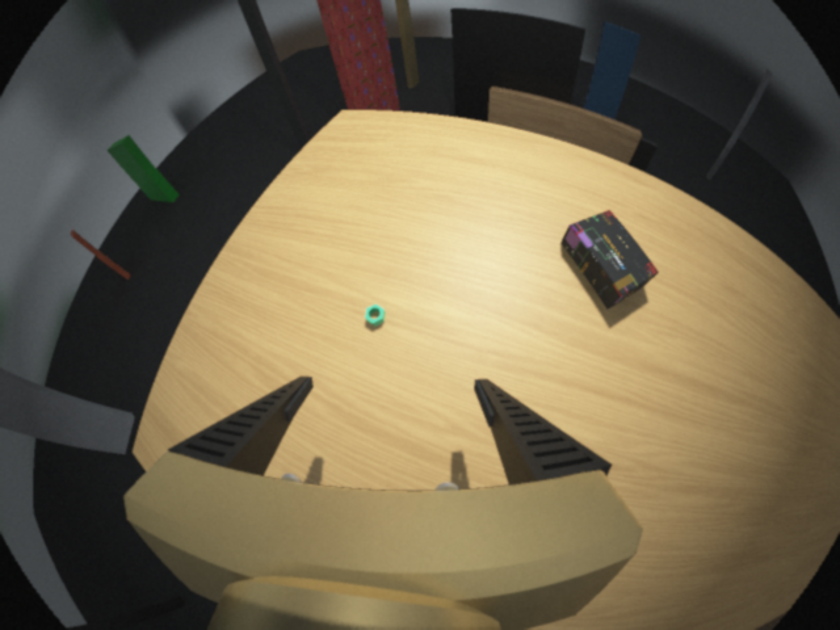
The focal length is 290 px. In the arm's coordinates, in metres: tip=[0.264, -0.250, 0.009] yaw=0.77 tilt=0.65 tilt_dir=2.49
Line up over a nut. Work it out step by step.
Nut: pixel (373, 310)
Going straight down, the gripper lands at: (407, 398)
Error right in the picture ≈ -0.025 m
Error up in the picture ≈ 0.063 m
Picture right, in the arm's axes = (cos(yaw), sin(yaw)) = (cos(0.77), sin(0.77)) = (0.718, 0.696)
Picture up, in the arm's axes = (-sin(yaw), cos(yaw)) = (-0.696, 0.718)
Move = error right * picture right + error up * picture up = -0.025 * (0.718, 0.696) + 0.063 * (-0.696, 0.718) = (-0.062, 0.028) m
Target = tip + move = (0.264, -0.250) + (-0.062, 0.028) = (0.202, -0.222) m
Distance to move = sqrt((-0.062)^2 + 0.028^2) = 0.068 m
Lined up before the move (within 0.02 m)? 0.068 >= 0.02, so no
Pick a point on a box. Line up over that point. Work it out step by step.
Box: pixel (608, 257)
Going straight down, the gripper lands at: (407, 398)
Error right in the picture ≈ 0.150 m
Error up in the picture ≈ 0.087 m
Picture right, in the arm's axes = (cos(yaw), sin(yaw)) = (cos(0.77), sin(0.77)) = (0.718, 0.696)
Picture up, in the arm's axes = (-sin(yaw), cos(yaw)) = (-0.696, 0.718)
Move = error right * picture right + error up * picture up = 0.150 * (0.718, 0.696) + 0.087 * (-0.696, 0.718) = (0.047, 0.167) m
Target = tip + move = (0.264, -0.250) + (0.047, 0.167) = (0.311, -0.083) m
Distance to move = sqrt(0.047^2 + 0.167^2) = 0.173 m
Lined up before the move (within 0.02 m)? 0.173 >= 0.02, so no
